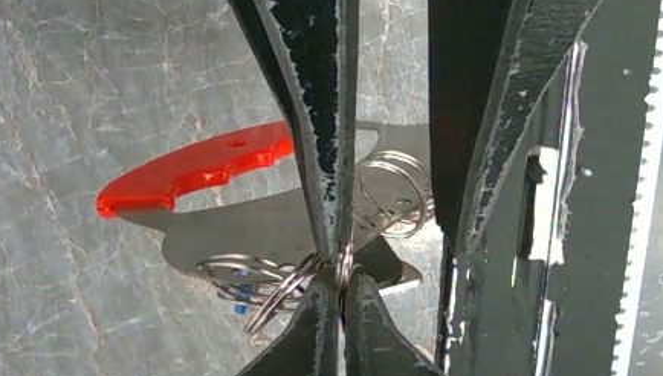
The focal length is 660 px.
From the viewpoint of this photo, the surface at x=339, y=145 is 111 millimetres away.
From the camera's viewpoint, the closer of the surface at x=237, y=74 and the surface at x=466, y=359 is the surface at x=237, y=74.
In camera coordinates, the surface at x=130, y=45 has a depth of 345 millimetres.
